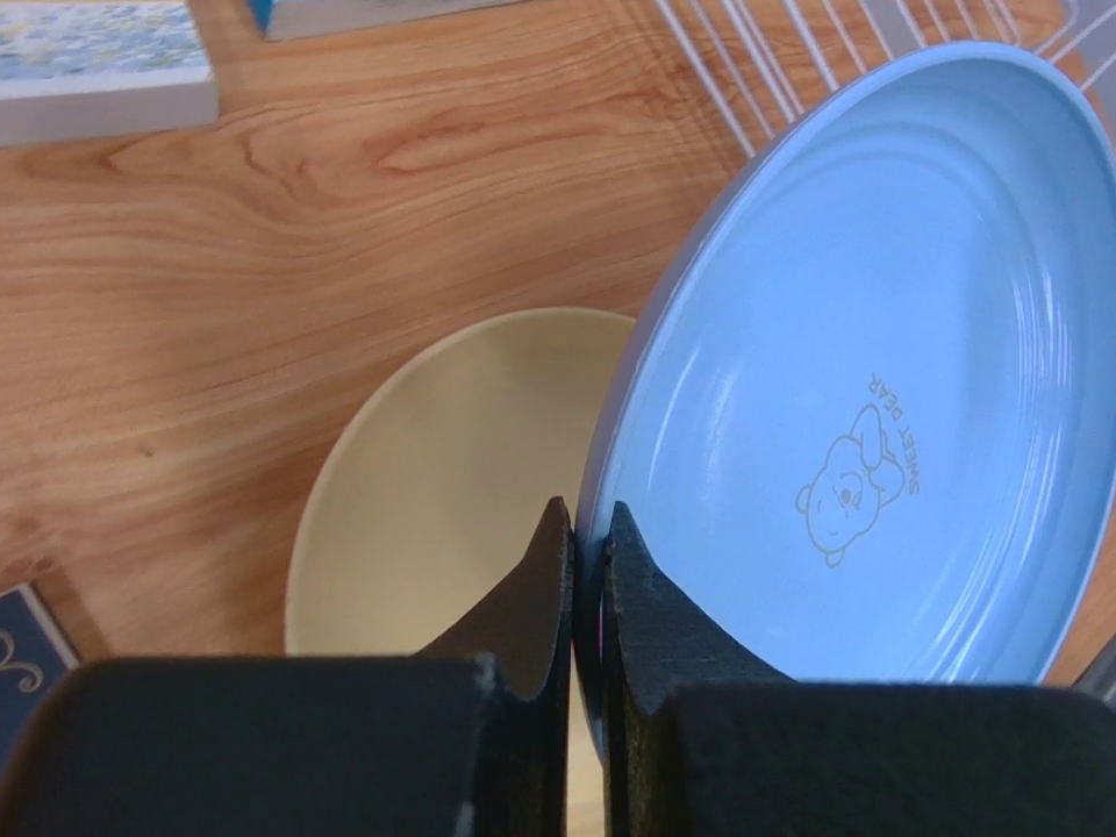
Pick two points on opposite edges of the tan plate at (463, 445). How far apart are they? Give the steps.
Actual span ≈ 14.8 cm
Opposite edges: (285, 636), (611, 314)
Apparent span = sqrt((611 - 285)^2 + (636 - 314)^2) = 458 px
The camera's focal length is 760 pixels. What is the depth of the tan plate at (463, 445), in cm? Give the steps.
Depth = focal length * actual span / apparent span = 760 * 14.8 / 458 = 24.6 cm
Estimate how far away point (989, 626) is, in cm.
22.2
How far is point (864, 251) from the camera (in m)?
0.172
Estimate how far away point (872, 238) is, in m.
0.172
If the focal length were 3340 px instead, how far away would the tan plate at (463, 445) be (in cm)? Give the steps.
Depth = focal length * actual span / apparent span = 3340 * 14.8 / 458 = 107.9 cm
